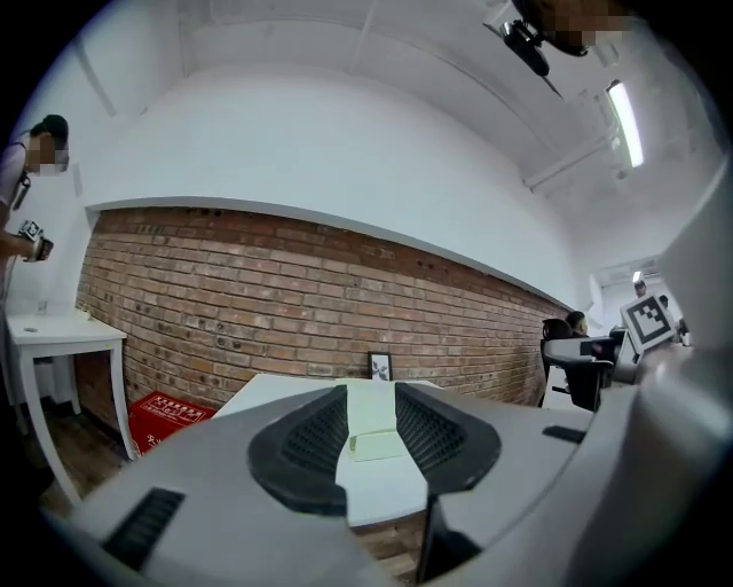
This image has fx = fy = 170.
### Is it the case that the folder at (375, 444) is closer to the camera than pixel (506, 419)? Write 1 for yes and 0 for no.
0

